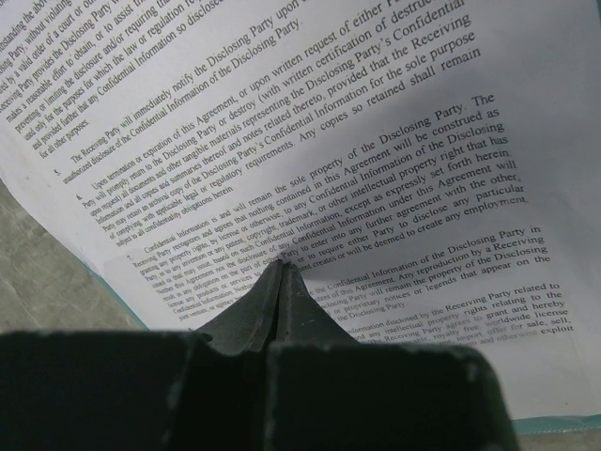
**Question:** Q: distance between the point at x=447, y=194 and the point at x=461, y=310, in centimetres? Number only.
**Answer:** 5.1

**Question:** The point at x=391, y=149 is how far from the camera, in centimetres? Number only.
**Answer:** 11.7

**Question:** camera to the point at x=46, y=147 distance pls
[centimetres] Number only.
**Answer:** 14.8

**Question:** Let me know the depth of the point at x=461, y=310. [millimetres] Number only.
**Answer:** 143

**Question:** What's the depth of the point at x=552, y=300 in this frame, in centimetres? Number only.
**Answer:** 13.1

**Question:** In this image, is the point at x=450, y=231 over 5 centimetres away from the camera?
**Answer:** yes

